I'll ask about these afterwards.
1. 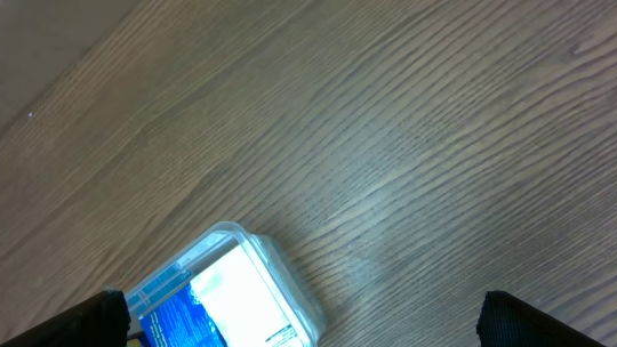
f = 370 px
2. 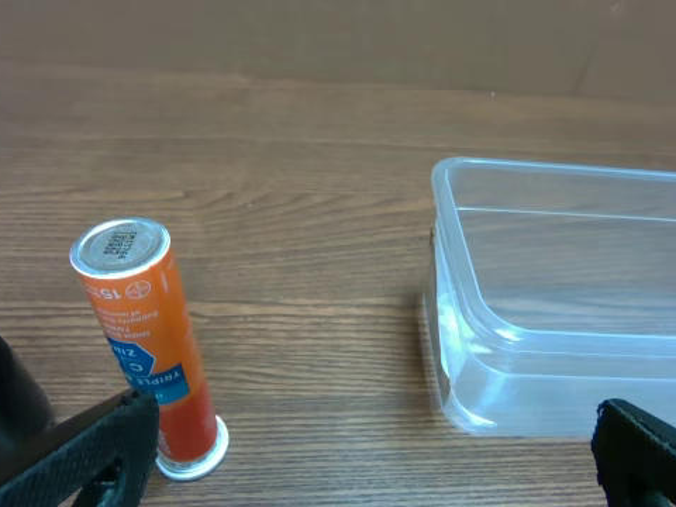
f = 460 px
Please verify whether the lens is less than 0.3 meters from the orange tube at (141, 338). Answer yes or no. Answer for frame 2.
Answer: yes
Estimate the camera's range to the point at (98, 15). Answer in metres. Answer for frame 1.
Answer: The camera is 0.456 meters from the point at (98, 15).
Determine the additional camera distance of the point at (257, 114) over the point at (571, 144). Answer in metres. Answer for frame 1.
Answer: The gap is 0.086 meters.
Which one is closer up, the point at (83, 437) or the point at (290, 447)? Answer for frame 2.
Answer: The point at (83, 437) is closest.
